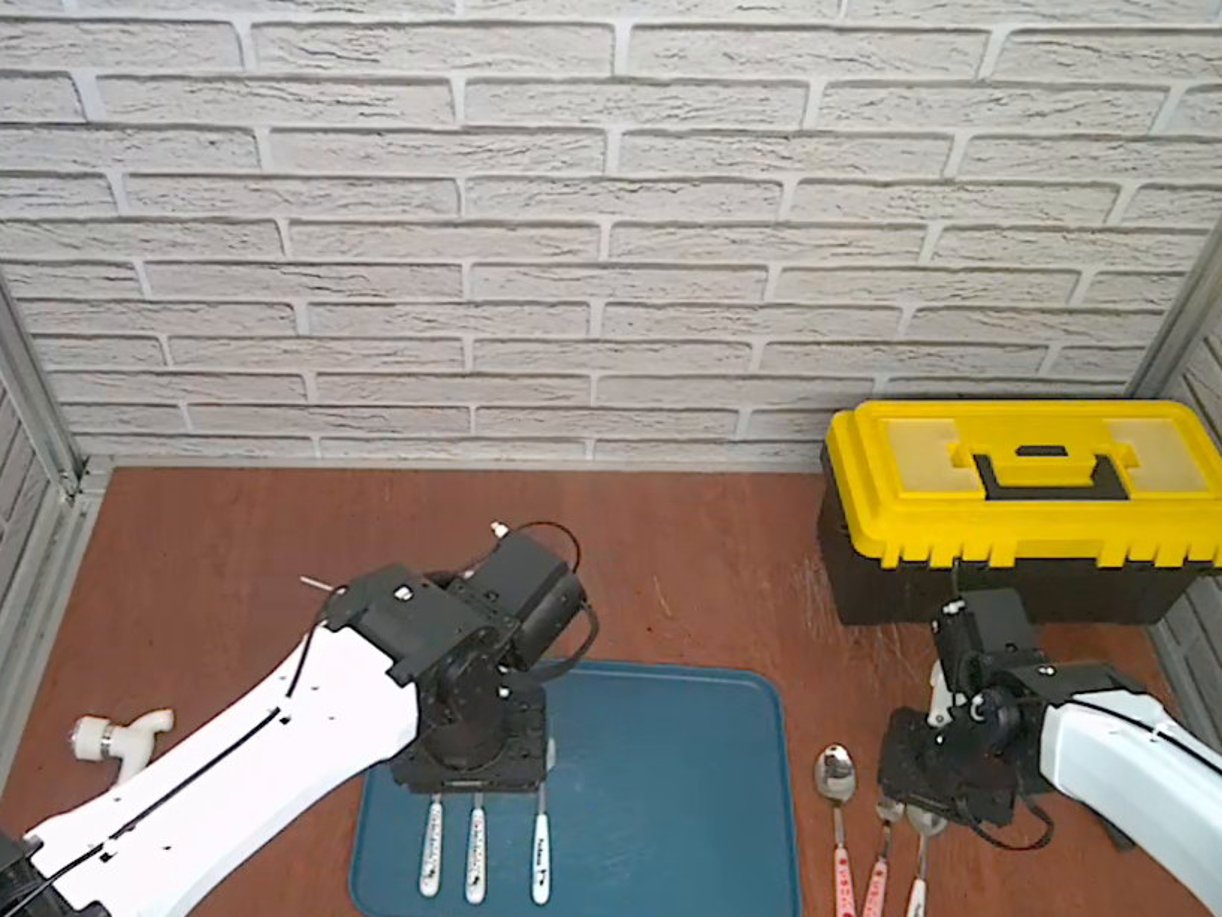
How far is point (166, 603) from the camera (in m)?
1.12
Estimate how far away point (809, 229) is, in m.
1.04
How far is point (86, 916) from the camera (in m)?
0.43
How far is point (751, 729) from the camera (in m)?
1.01
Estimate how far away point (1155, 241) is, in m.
1.04
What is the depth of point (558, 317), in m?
1.11
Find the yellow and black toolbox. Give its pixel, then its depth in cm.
(932, 513), 97.7 cm
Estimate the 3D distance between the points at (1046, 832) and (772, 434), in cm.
60.7
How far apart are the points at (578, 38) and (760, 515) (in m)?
0.53
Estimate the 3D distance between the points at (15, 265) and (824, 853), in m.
0.94
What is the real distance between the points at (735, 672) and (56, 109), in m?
0.80
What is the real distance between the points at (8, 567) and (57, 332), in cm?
25.5
